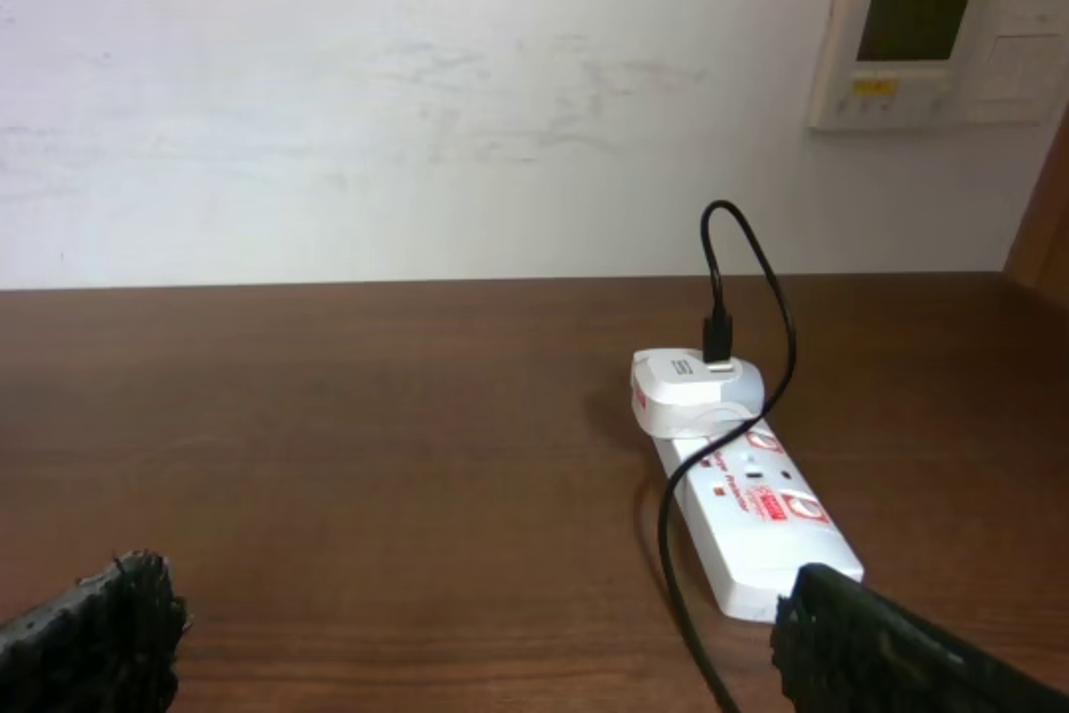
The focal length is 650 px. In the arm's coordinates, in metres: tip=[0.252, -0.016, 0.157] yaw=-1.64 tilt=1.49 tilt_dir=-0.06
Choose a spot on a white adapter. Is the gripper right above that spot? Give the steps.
White adapter: at (761, 525)
Spot straight below the gripper: below the picture
Gap right in the picture ≈ 0.126 m
Gap up in the picture ≈ 0.160 m
Picture right, in the arm's axes = (cos(yaw), sin(yaw)) = (cos(-1.64), sin(-1.64)) = (-0.069, -0.998)
Picture up, in the arm's axes = (-sin(yaw), cos(yaw)) = (0.998, -0.069)
Move = gap right * picture right + gap up * picture up = 0.126 * (-0.069, -0.998) + 0.160 * (0.998, -0.069) = (0.151, -0.137) m
New position = tip + move = (0.252, -0.016) + (0.151, -0.137) = (0.403, -0.153) m
Length of the move = sqrt(0.151^2 + (-0.137)^2) = 0.204 m
Lined up (within 0.02 m)? 0.204 >= 0.02, so no
